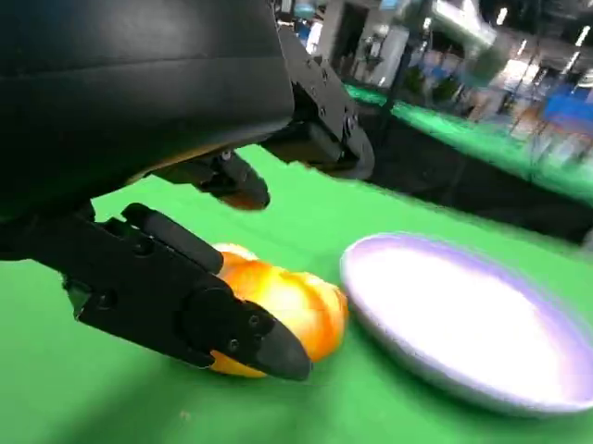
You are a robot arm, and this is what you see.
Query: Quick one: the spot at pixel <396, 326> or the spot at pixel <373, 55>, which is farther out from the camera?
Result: The spot at pixel <373, 55> is deeper.
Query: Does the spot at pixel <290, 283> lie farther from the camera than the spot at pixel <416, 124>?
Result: No.
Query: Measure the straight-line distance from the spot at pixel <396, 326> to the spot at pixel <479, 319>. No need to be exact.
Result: Close to 88 mm.
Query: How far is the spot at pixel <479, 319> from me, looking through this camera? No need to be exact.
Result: Its depth is about 298 mm.
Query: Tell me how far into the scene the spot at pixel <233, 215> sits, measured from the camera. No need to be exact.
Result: 369 mm.
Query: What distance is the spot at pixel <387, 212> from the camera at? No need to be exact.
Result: It's 505 mm away.
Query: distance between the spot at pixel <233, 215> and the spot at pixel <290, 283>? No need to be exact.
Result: Best guess: 192 mm.
